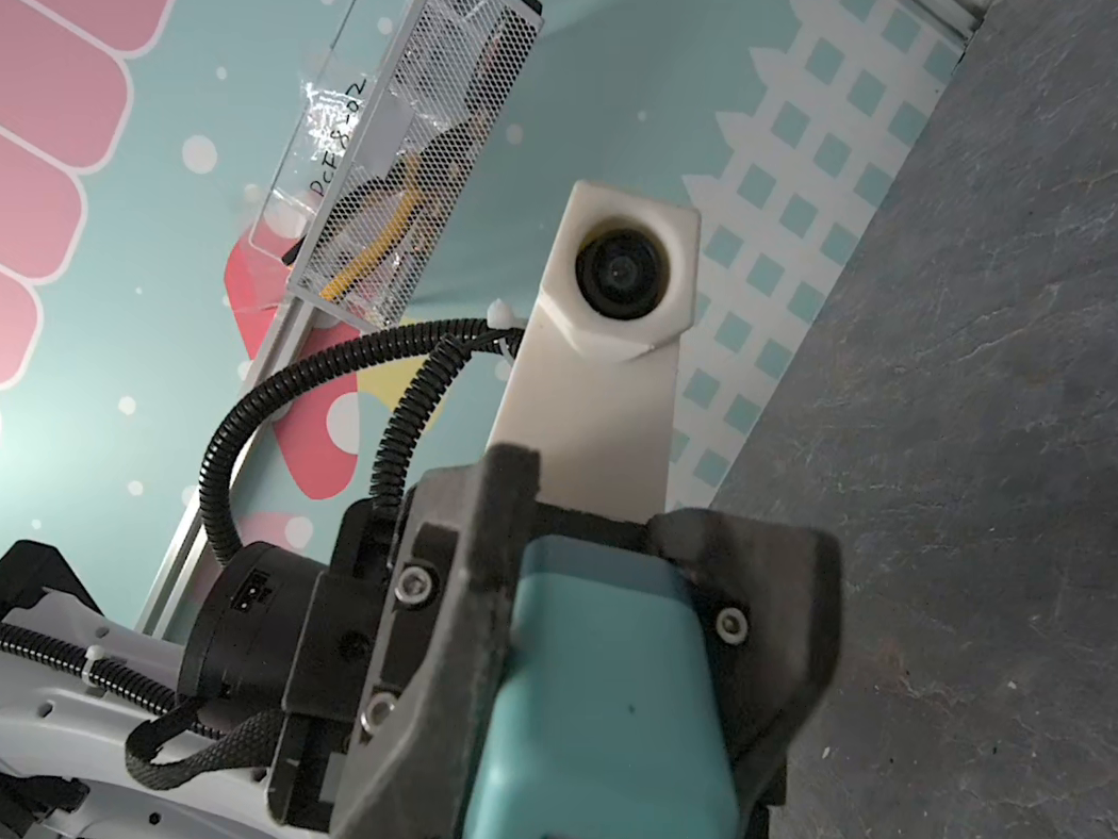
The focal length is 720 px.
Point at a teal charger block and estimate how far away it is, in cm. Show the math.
Pixel: (601, 827)
Edge pixels: (478, 772), (736, 830)
Apparent size = sqrt((736 - 478)**2 + (830 - 772)**2) = 264 px
Physical size ~ 2.6 cm
Distance from the camera = focal length * physical size / apparent size = 720 * 2.6 / 264 = 7.1 cm
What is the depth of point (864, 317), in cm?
55.2
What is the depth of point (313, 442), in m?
0.705
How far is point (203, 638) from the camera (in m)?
0.209
